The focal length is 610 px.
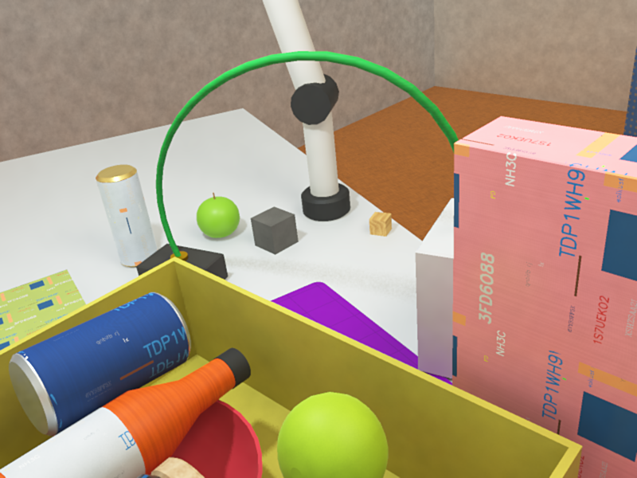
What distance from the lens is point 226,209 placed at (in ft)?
2.840

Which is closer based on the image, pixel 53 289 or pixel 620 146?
pixel 620 146

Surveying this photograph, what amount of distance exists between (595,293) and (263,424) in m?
0.329

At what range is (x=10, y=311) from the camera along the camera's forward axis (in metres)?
0.716

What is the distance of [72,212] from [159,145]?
31.1cm

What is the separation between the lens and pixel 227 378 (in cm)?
49.8

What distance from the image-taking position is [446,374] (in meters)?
0.586

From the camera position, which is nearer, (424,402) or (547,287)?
(547,287)

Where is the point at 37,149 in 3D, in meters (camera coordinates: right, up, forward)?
(-1.144, 0.364, 2.488)

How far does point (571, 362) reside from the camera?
370mm

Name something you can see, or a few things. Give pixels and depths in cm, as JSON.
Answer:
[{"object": "can", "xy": [99, 362], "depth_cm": 44.6}, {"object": "bottle", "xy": [133, 427], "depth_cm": 42.9}, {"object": "block", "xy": [380, 224], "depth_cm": 84.4}]

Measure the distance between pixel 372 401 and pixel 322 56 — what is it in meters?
0.270

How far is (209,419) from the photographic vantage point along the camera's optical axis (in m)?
0.519

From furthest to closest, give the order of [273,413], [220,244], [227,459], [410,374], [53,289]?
[220,244] > [53,289] > [273,413] > [227,459] > [410,374]

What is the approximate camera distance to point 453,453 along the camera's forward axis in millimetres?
432

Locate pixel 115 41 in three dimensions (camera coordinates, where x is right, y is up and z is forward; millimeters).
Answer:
(-862, 842, 2603)

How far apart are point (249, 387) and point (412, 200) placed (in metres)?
2.293

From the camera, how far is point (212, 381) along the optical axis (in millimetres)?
489
